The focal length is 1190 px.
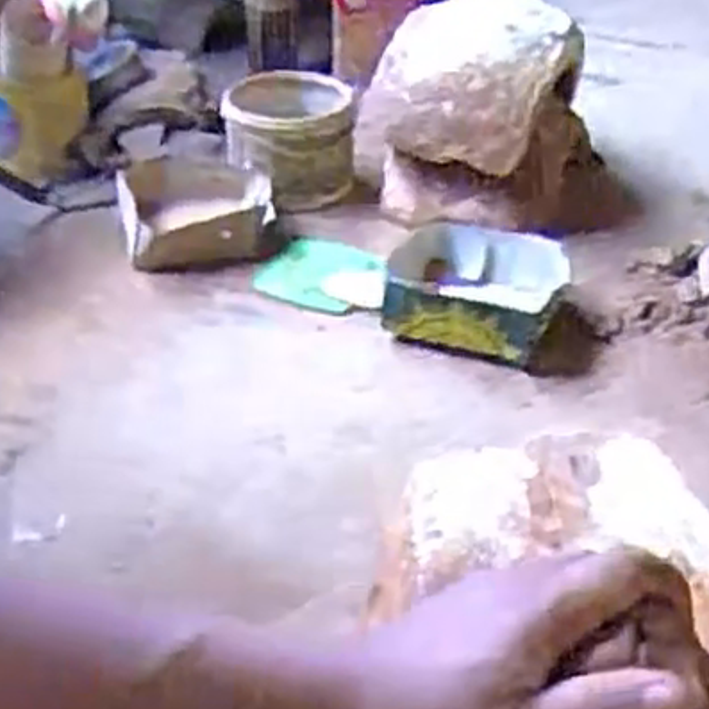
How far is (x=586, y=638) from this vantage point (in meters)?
0.432

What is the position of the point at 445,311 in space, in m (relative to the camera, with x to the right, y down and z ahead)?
(0.101, -0.048, 1.312)

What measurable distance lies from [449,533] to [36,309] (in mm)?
976

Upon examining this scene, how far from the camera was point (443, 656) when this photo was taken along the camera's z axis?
43.7 centimetres

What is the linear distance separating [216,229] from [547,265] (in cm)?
41.7

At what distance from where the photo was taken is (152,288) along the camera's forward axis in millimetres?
1409

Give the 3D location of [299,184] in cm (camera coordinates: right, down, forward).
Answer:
(-7.2, -22.3, 155.6)

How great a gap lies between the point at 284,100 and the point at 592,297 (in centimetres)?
48.5

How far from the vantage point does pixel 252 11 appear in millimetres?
1887

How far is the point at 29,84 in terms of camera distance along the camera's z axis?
1548 mm

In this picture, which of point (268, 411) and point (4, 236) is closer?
point (268, 411)

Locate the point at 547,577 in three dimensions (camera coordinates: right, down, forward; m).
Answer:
(0.072, 0.083, 0.447)

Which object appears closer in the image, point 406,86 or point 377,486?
point 377,486

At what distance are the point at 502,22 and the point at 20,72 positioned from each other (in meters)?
0.620

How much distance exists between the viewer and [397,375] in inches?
51.03

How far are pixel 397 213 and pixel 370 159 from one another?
7.7 cm

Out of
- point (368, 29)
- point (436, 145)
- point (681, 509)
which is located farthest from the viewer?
point (368, 29)

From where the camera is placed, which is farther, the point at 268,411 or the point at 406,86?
the point at 406,86

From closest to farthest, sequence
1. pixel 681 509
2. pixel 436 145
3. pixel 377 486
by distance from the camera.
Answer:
pixel 681 509 → pixel 377 486 → pixel 436 145

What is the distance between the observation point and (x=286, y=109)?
1.556 meters

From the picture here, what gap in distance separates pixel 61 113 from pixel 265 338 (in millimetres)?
454

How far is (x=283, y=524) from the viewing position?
116.1cm

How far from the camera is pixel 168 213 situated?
152.5 centimetres
